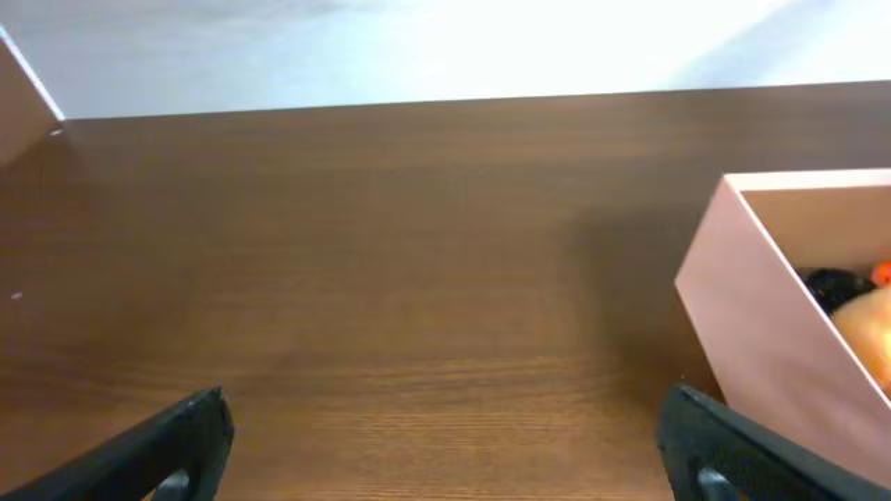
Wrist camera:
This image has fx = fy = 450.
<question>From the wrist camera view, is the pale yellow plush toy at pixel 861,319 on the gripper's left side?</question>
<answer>No</answer>
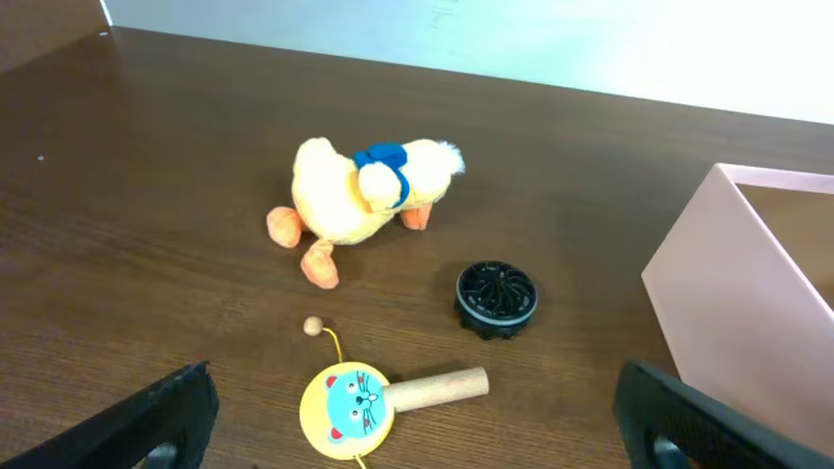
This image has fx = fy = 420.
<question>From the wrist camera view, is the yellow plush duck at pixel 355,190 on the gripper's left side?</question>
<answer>Yes</answer>
